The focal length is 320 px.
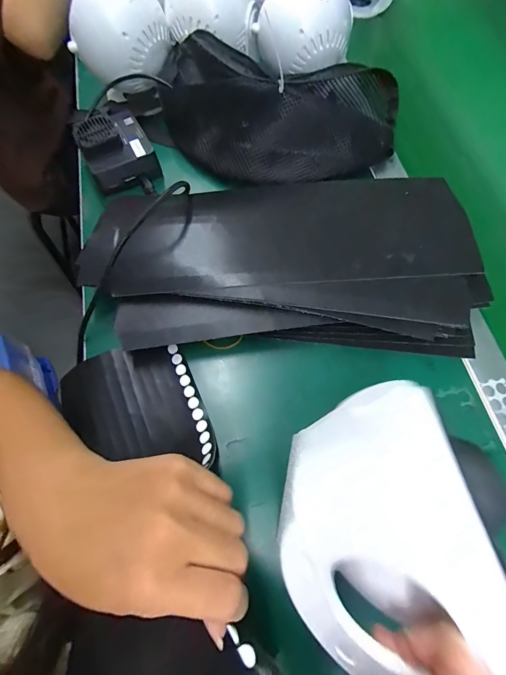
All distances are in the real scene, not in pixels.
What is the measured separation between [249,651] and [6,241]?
143.0cm

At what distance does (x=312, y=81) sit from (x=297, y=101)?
0.91 inches

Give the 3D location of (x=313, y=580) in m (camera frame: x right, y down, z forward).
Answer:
(0.025, 0.100, 0.137)

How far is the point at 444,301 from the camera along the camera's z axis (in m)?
0.28

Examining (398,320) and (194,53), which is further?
(194,53)

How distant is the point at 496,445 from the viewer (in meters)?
0.27

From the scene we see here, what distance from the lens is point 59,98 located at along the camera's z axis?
0.57 meters

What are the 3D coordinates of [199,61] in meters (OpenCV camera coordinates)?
(-0.063, -0.327, 0.372)

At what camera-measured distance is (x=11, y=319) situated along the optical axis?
1240mm

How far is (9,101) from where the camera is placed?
0.59 meters

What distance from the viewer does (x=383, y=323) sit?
0.28m

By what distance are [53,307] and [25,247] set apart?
231 millimetres

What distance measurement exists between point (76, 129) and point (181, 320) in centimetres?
25.7

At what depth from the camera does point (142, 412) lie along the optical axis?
29.1cm

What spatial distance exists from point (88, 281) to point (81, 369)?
8.1cm

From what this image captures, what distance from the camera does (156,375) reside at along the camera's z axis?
30.1 cm

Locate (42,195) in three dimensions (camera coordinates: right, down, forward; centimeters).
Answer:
(-44.0, -30.0, 68.1)

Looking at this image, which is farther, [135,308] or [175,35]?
[175,35]

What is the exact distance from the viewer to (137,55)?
0.35 meters

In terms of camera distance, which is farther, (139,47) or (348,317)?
(139,47)
